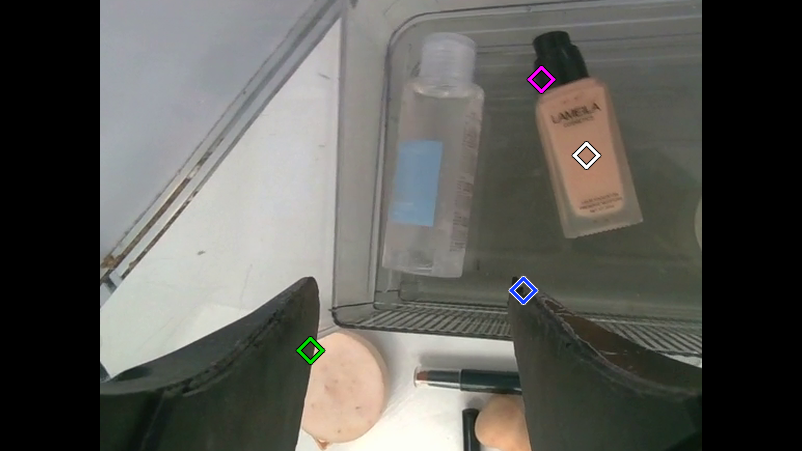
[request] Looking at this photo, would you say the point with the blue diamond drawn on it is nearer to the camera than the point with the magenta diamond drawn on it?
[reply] yes
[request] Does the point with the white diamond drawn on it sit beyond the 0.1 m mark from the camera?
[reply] yes
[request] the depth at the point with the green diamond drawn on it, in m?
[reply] ~0.14 m
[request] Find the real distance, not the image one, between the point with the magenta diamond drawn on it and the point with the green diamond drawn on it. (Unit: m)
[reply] ~0.16 m
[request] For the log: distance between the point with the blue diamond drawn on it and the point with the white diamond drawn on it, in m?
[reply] ~0.10 m
